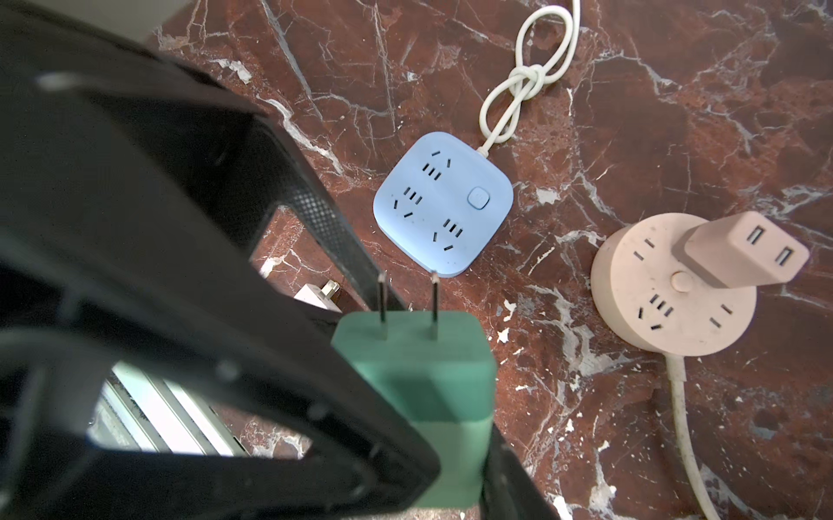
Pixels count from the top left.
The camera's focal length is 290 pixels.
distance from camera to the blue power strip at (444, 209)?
240 mm
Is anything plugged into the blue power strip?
No, its sockets are empty.
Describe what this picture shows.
A black gripper holds a green plug above a reddish-brown veined surface, with a blue power strip and a round pink one that has a pink charger plugged into it.
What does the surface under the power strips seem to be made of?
It seems to be made of polished marble or a similar stone.
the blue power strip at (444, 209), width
98 mm
